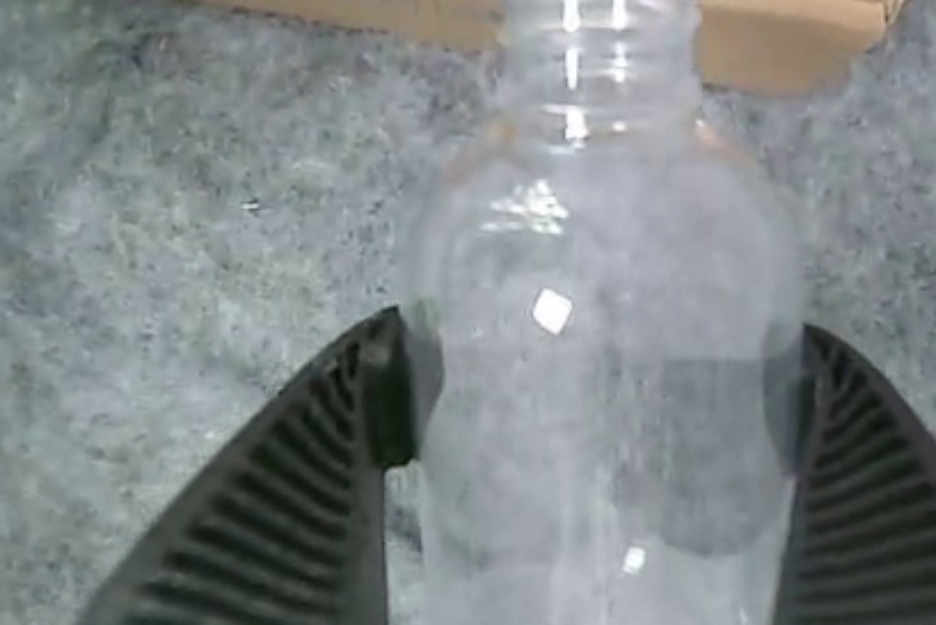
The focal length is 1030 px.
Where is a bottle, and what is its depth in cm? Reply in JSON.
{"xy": [600, 305], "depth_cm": 11.5}
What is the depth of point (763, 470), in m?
0.121
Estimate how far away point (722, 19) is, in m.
0.174
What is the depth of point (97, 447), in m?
0.198
